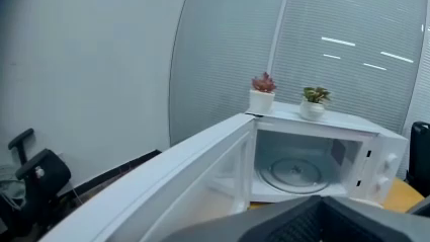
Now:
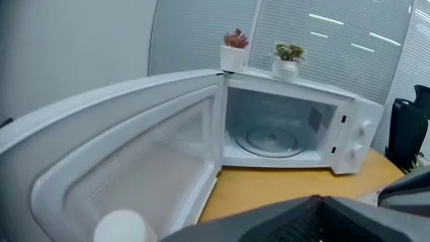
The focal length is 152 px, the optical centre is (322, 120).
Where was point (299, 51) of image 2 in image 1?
[325, 92]
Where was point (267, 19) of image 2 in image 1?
[283, 46]
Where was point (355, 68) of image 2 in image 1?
[372, 90]
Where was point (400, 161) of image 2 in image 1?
[422, 186]
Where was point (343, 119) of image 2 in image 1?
[368, 154]
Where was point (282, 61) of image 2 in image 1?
[309, 103]
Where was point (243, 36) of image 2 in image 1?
[271, 80]
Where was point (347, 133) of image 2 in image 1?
[372, 167]
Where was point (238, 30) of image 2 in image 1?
[265, 73]
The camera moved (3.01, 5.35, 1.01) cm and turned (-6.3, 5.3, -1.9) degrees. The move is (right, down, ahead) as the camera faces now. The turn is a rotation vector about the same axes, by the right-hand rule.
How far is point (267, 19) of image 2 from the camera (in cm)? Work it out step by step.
Match in image 1: (283, 46)
Lens distortion: too large to triangulate
Estimated depth ≈ 93.7 cm
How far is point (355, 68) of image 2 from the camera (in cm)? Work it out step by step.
Match in image 1: (372, 90)
Lens distortion: small
Corrected for the turn = (372, 90) rotated by (6.3, -5.3, 1.9) degrees = (359, 75)
Shift in y = 75 - 68 = 7 px, too small to triangulate
Estimated depth ≈ 107.2 cm
